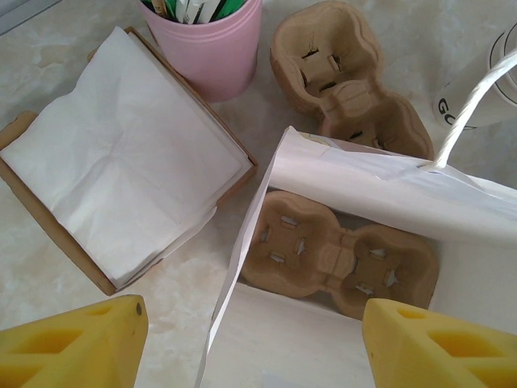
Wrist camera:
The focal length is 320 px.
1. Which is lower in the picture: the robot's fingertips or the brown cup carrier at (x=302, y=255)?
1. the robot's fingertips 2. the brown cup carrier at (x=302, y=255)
1
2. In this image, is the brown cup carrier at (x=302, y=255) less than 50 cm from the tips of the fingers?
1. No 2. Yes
2
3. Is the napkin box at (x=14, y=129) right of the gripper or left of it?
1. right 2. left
2
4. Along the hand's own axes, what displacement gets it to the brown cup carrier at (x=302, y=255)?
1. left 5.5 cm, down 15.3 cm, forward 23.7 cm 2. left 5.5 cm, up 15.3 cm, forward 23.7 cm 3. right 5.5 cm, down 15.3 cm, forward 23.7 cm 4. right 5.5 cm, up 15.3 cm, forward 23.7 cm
3
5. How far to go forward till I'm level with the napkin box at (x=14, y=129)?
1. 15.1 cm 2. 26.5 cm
2
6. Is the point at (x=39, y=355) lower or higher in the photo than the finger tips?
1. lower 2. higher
1
